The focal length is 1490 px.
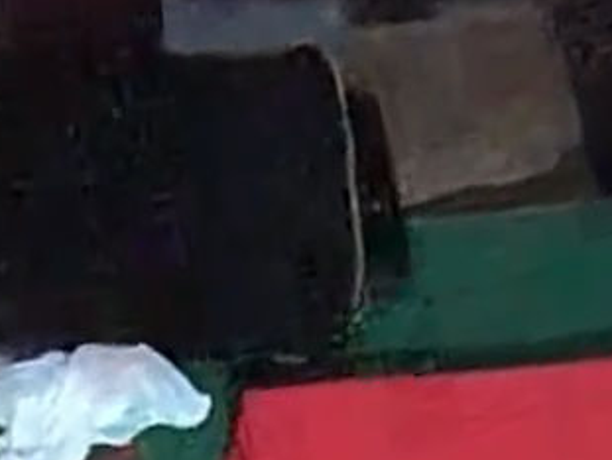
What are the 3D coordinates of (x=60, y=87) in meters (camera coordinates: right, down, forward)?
(-0.092, -0.053, 0.553)

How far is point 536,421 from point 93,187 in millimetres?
239

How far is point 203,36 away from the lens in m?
0.520

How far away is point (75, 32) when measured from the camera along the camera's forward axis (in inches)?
21.22

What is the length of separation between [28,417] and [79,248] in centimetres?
16.9

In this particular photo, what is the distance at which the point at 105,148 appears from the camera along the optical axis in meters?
0.566

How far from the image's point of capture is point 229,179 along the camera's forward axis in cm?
57.2

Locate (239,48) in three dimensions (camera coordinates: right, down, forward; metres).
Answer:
(-0.024, -0.064, 0.524)

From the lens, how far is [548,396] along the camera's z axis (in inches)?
15.88

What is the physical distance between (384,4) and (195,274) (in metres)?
0.153

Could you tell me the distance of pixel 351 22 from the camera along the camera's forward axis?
0.508 metres

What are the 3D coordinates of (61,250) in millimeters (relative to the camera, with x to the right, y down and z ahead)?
(-98, 8, 596)

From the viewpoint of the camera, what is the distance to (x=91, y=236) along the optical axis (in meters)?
0.592

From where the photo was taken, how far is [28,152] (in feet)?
1.882

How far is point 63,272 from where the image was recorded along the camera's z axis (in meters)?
0.601

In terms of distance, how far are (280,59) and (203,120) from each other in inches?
1.74

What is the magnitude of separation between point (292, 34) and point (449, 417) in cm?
17.3
